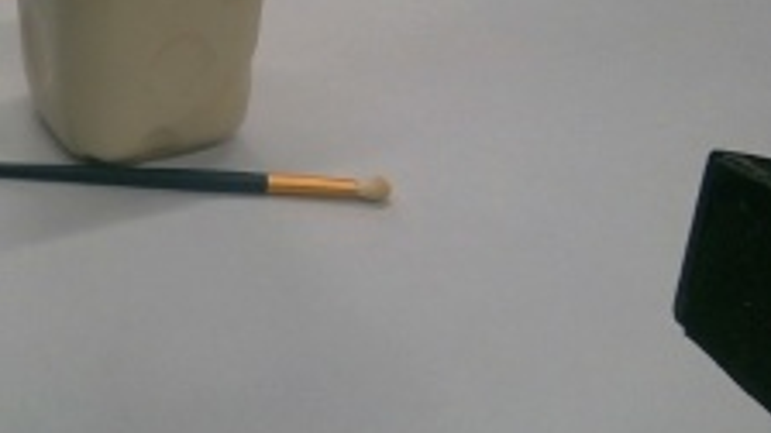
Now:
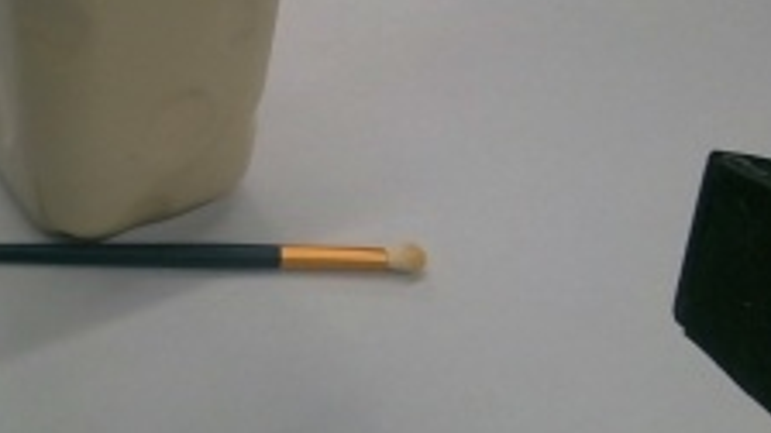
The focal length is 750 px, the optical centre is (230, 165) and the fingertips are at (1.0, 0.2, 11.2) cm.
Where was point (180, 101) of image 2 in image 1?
[182, 43]
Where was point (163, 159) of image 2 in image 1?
[168, 93]
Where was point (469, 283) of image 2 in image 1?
[430, 211]
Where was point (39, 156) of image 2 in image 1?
[71, 90]
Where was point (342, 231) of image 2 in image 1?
[324, 169]
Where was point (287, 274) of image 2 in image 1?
[272, 197]
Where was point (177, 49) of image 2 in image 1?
out of view
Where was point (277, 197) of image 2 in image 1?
[270, 144]
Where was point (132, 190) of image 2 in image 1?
[144, 121]
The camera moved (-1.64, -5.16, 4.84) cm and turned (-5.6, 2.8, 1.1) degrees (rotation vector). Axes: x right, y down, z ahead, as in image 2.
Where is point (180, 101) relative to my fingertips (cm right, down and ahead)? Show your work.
Match in image 1: (182, 43)
Lens distortion: small
Corrected for the turn = (182, 43) rotated by (5.6, -2.8, -1.1) degrees = (141, -33)
Shift in y = -33 - 101 = -134 px
Pixels from centre = -33 - 165 = -198 px
Depth = (focal length × move down - pixels from centre × move ahead) / shift = (750 × (-5.16) - (-198) × 4.84) / (-134) = (-3870 - (-958.32)) / (-134) = -2911.68 / (-134) = 21.7 cm
Right of the camera = (x - centre x) × depth / focal length = (180 - 230) × 21.7 / 750 = -1.4 cm
Down from the camera = (y - centre y) × depth / focal length = (101 - 165) × 21.7 / 750 = -1.9 cm
From the fingertips = (right, down, depth) - fingertips = (-1.4, -1.9, 21.7) - (1.0, 0.2, 11.2) = (-2.4, -2.1, 10.5) cm
Would closing now pinch that exact spot? no
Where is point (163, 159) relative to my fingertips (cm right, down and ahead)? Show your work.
Match in image 1: (168, 93)
Lens distortion: small
Corrected for the turn = (168, 93) rotated by (5.6, -2.8, -1.1) degrees = (128, 19)
Shift in y = 19 - 159 = -140 px
Pixels from centre = 19 - 165 = -146 px
Depth = (focal length × move down - pixels from centre × move ahead) / shift = (750 × (-5.16) - (-146) × 4.84) / (-140) = (-3870 - (-706.64)) / (-140) = -3163.36 / (-140) = 22.6 cm
Right of the camera = (x - centre x) × depth / focal length = (163 - 230) × 22.6 / 750 = -2.0 cm
Down from the camera = (y - centre y) × depth / focal length = (159 - 165) × 22.6 / 750 = -0.2 cm
From the fingertips = (right, down, depth) - fingertips = (-2.0, -0.2, 22.6) - (1.0, 0.2, 11.2) = (-3.0, -0.4, 11.4) cm
Would closing now pinch that exact spot? no
